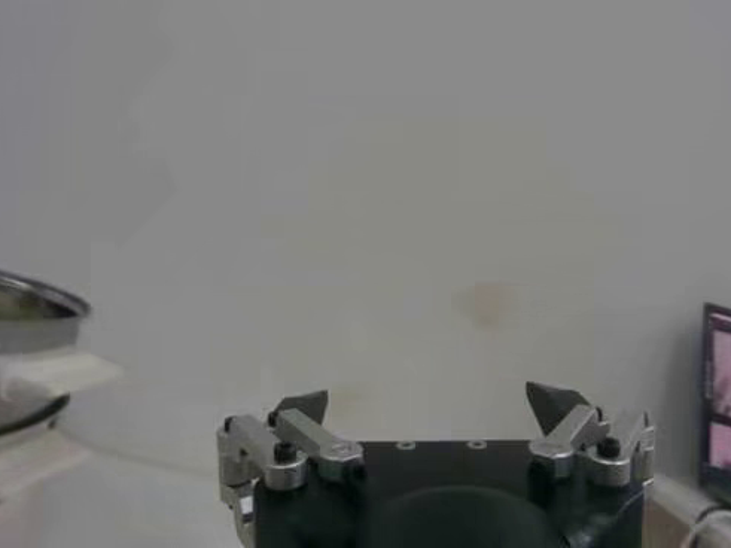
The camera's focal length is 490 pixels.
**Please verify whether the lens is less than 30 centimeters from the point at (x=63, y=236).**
nope

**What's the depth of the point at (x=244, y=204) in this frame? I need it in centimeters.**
That's 67.4 centimeters.

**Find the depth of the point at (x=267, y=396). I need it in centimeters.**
I'd estimate 67.2 centimeters.

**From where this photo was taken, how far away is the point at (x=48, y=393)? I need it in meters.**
Roughly 0.306 meters from the viewpoint.

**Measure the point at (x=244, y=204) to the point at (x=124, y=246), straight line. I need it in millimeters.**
170 millimeters

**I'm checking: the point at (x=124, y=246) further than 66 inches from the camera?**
nope

